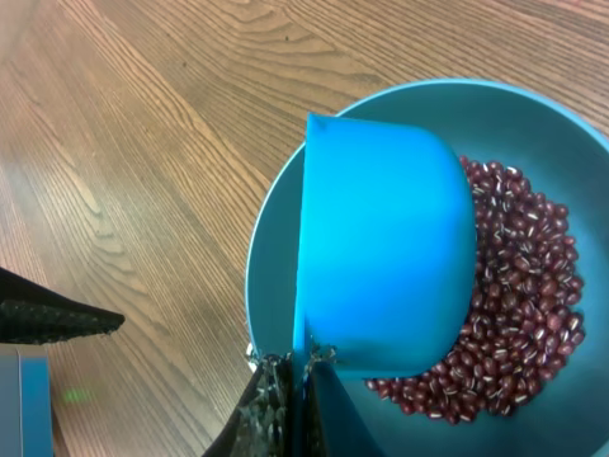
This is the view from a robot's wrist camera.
Q1. Is pixel x=581, y=378 in front of pixel x=419, y=314, as seen from the camera? (yes/no)
A1. no

Q2. How much is the distance from pixel x=124, y=27 to pixel x=581, y=378? Tell me briefly.
A2. Around 59.0 centimetres.

Q3. Depth estimate for pixel x=124, y=27, please. Tell me briefly.
A3. Close to 52.4 centimetres.

Q4. Where along the depth axis is pixel x=1, y=263, counting from the camera? Tell me briefly.
A4. It's roughly 57.7 centimetres from the lens.

Q5. Which is at less depth: pixel x=53, y=255 or pixel x=529, y=119? Tell me briefly.
A5. Pixel x=529, y=119 is closer.

Q6. Work out how far pixel x=347, y=357 is from the camera's viewpoint. Tell me briefly.
A6. Somewhere near 10.6 centimetres.

Q7. Please give distance of pixel x=347, y=357 from pixel x=1, y=263. Tell me briefly.
A7. Looks like 64.2 centimetres.

